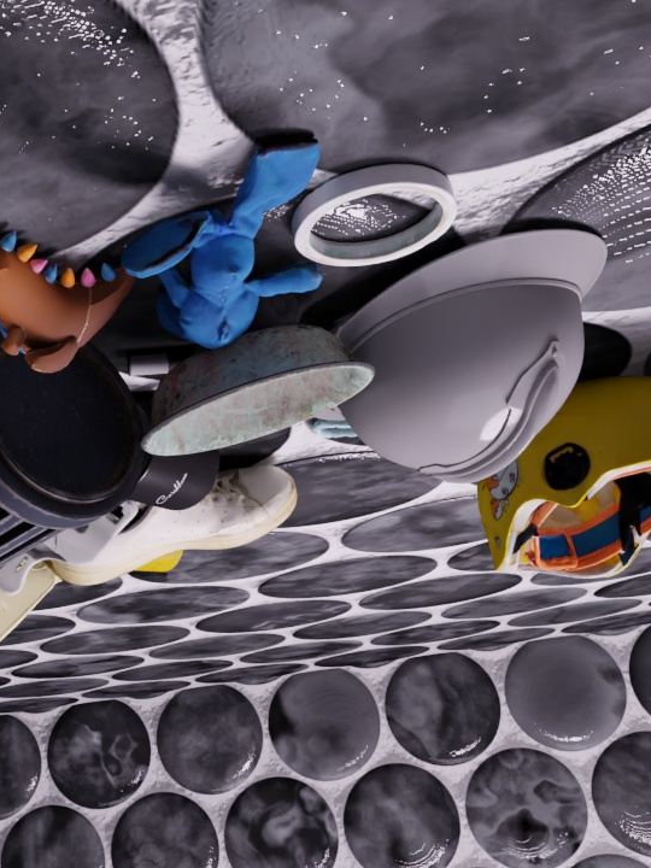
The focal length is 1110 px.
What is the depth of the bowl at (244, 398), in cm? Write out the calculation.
Edges: (145, 451), (364, 362)
True size parallel to the image plane: about 15.3 cm
Size in the image = sqrt((364 - 145)^2 + (451 - 362)^2) = 236 px
Distance from the camera = focal length * true size / size in the image = 1110 * 15.3 / 236 = 72.0 cm
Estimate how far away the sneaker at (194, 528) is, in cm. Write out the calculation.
Edges: (63, 581), (291, 476)
True size parallel to the image plane: about 23.3 cm
Size in the image = sqrt((291 - 63)^2 + (581 - 476)^2) = 251 px
Distance from the camera = focal length * true size / size in the image = 1110 * 23.3 / 251 = 103.0 cm
